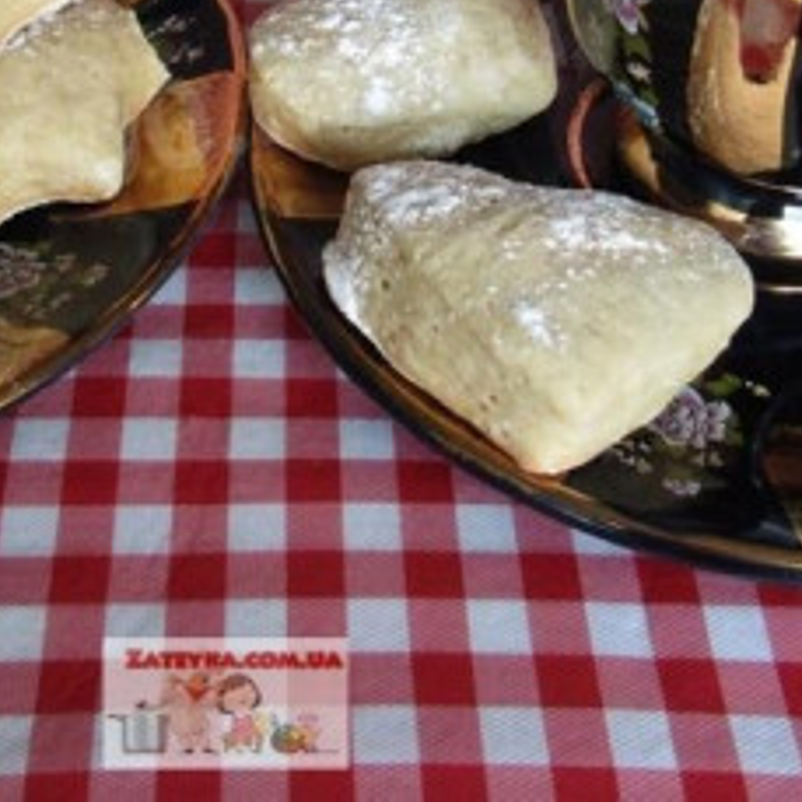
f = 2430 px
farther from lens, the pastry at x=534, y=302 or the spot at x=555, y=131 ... spot at x=555, y=131
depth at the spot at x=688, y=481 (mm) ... 301
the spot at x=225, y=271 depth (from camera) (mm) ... 363
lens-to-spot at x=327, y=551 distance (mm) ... 319
